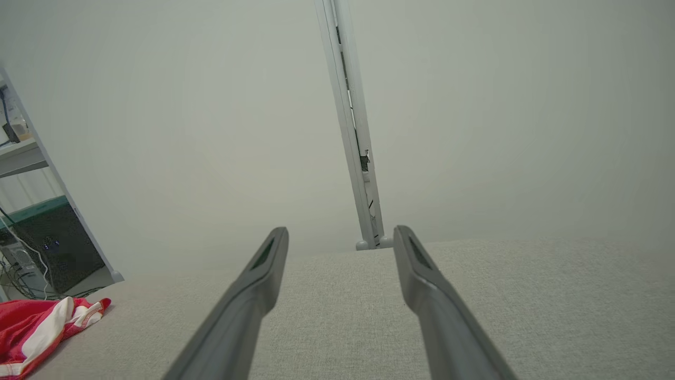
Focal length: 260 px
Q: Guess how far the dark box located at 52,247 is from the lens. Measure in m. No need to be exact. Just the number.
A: 1.27
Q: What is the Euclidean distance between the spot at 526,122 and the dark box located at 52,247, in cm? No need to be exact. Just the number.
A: 207
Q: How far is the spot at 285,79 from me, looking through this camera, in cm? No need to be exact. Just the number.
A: 65
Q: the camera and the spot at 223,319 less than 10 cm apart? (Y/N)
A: Y
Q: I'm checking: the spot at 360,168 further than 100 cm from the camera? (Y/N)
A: N
